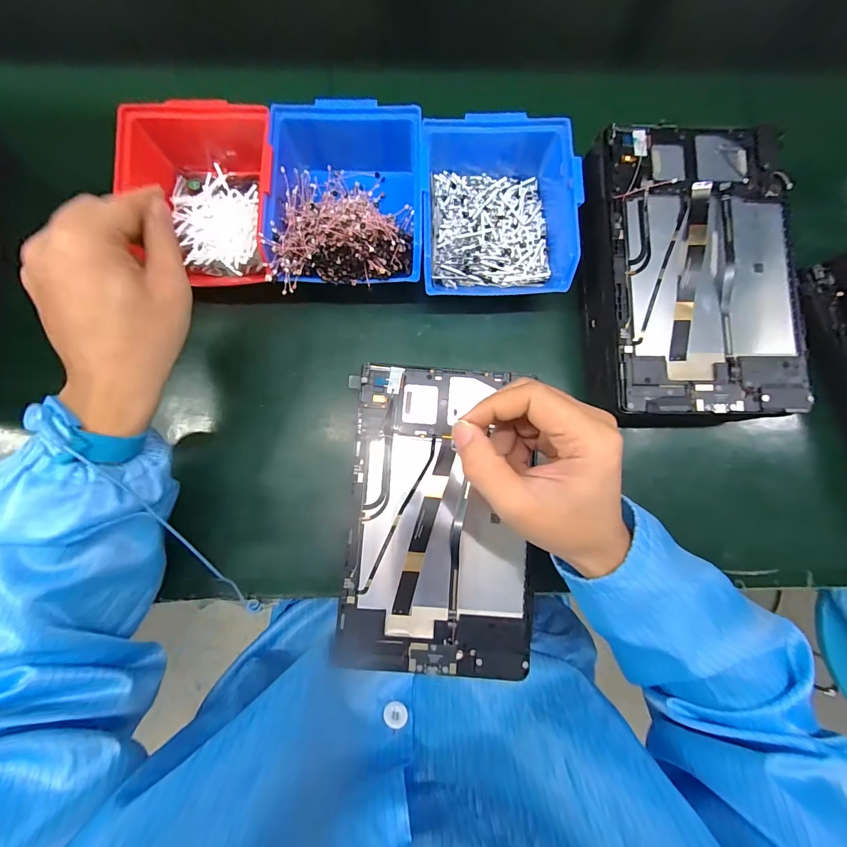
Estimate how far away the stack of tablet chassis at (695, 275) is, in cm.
33.0
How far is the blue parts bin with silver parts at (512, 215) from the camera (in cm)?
33.5
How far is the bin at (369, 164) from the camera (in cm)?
33.2
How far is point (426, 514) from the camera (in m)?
0.307
